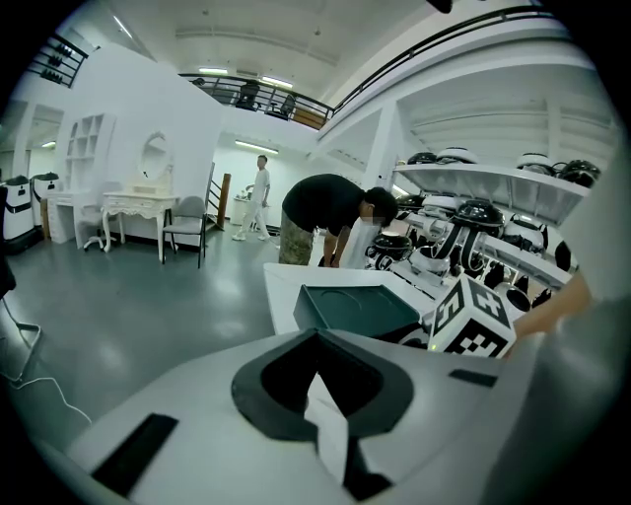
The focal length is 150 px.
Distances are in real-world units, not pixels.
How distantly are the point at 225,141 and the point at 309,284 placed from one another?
5.02 meters

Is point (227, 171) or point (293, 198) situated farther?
point (227, 171)

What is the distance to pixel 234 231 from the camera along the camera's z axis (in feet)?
11.15

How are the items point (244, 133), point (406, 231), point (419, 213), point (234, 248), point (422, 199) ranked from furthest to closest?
point (244, 133) → point (234, 248) → point (406, 231) → point (422, 199) → point (419, 213)

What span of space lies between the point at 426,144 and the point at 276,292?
3033 millimetres

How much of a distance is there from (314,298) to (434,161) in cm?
140.5

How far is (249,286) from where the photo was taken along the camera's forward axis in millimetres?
1636

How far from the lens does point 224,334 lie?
3.134 feet

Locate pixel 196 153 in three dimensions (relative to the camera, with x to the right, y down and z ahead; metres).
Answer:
(-1.549, -1.315, 1.427)

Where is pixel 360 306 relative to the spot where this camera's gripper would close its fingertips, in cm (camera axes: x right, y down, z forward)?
(8.8, 5.9, 19.0)

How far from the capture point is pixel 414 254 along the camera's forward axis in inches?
42.78

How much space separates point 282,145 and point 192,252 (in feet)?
11.83

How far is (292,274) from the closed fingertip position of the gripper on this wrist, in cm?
40.7

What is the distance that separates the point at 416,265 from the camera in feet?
3.29

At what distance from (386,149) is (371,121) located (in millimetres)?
859

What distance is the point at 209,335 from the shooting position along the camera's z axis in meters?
0.89

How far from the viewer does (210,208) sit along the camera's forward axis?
355.0 cm

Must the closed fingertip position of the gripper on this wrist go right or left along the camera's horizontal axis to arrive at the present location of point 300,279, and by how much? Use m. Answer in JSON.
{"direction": "left", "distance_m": 0.057}

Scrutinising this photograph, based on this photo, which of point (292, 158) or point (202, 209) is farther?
point (292, 158)

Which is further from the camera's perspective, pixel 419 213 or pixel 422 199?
pixel 422 199

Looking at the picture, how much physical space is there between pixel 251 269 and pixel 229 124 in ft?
11.30

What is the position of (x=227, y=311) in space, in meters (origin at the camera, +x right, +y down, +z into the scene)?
(-0.787, 0.518, 1.179)

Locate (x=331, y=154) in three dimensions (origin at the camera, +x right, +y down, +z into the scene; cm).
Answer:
(41.2, -244.9, 327.2)

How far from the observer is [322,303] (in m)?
0.28

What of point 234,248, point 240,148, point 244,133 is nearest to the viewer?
point 234,248

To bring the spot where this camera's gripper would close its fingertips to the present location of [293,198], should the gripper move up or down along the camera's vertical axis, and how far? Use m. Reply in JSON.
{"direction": "up", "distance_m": 0.482}

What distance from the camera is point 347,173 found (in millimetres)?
4829
